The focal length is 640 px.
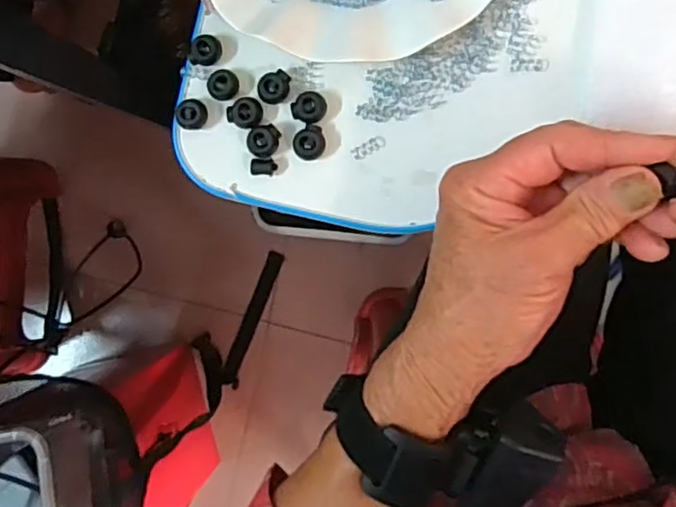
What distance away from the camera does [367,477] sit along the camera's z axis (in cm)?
31.1

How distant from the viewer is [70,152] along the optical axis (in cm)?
105.4

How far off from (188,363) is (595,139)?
864 millimetres

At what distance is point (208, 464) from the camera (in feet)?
3.355

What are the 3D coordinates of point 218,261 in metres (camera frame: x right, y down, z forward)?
(-0.192, 0.005, 1.024)

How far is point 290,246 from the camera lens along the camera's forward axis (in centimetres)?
101.4

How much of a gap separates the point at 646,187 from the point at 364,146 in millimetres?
149

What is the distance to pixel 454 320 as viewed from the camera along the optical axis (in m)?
0.275

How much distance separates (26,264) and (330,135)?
2.621 ft

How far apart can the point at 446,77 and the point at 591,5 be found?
3.40 inches

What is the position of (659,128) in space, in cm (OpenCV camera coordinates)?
(16.5, -6.7, 32.8)

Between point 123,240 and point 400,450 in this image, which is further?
point 123,240

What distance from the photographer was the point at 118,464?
28.02 inches

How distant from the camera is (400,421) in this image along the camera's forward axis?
30.2 centimetres

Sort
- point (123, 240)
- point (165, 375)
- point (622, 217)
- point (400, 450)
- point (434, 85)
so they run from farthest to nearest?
point (123, 240)
point (165, 375)
point (434, 85)
point (400, 450)
point (622, 217)

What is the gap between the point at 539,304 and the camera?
0.268 metres

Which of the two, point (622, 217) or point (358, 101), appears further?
point (358, 101)

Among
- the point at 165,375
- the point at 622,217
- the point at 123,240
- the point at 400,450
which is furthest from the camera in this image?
the point at 123,240

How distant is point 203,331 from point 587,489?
0.711 metres

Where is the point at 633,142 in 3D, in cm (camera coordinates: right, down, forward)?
(11.6, -4.6, 25.2)

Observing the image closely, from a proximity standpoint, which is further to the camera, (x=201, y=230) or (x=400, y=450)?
(x=201, y=230)

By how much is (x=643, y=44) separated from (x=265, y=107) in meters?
0.206

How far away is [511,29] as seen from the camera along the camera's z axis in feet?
1.101
